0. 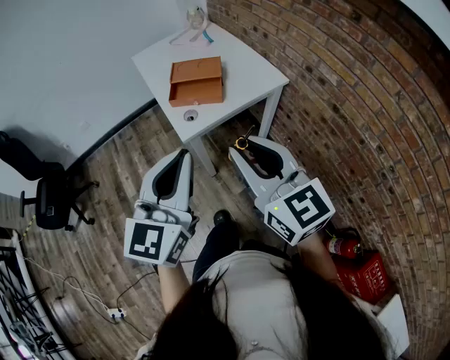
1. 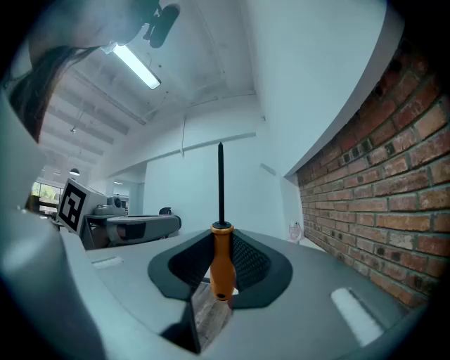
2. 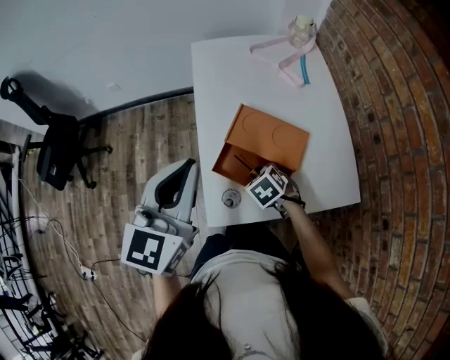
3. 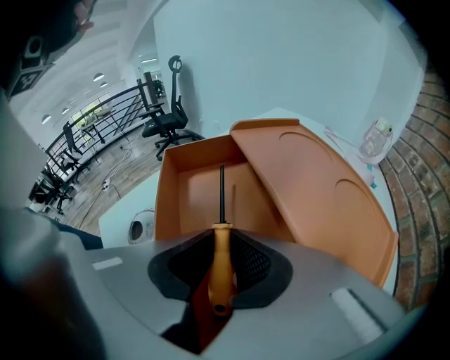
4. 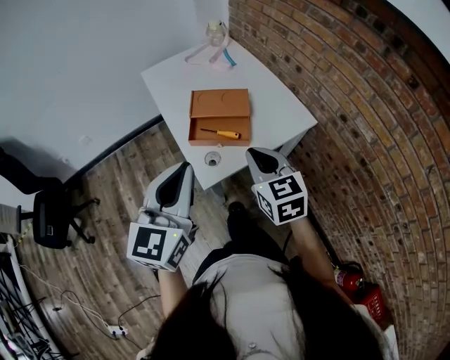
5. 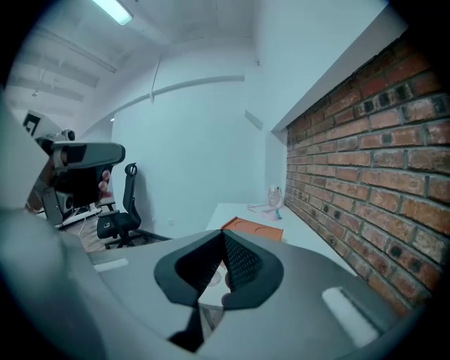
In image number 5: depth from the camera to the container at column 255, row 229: 43.3 cm
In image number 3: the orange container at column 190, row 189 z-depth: 16.3 cm
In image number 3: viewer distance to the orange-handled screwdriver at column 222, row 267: 9.1 cm
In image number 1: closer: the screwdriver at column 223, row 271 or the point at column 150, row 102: the screwdriver at column 223, row 271
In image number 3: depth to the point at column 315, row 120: 46.3 cm
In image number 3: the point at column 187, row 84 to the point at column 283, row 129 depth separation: 85.4 cm
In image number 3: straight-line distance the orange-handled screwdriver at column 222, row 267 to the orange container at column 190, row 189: 11.6 cm
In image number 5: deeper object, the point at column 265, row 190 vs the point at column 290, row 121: the point at column 265, row 190
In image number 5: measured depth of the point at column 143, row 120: 116.3 cm
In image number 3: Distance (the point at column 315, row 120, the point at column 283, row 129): 60.2 cm
